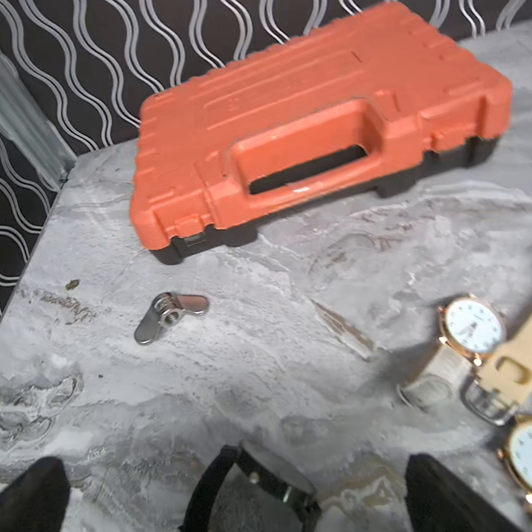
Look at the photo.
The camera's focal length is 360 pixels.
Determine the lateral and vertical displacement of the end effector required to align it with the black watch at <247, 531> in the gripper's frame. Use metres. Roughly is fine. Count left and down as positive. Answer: 0.00, 0.09
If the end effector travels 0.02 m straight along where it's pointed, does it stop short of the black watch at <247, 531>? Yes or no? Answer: yes
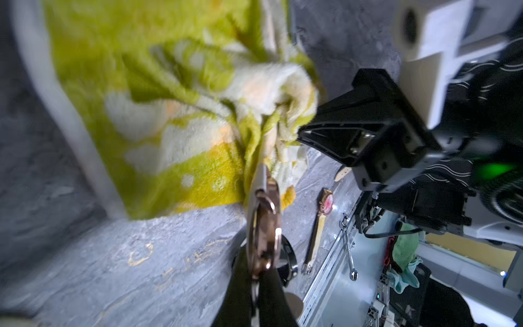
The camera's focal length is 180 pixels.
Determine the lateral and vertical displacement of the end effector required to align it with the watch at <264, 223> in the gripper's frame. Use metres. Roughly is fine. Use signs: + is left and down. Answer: 0.00, -0.03
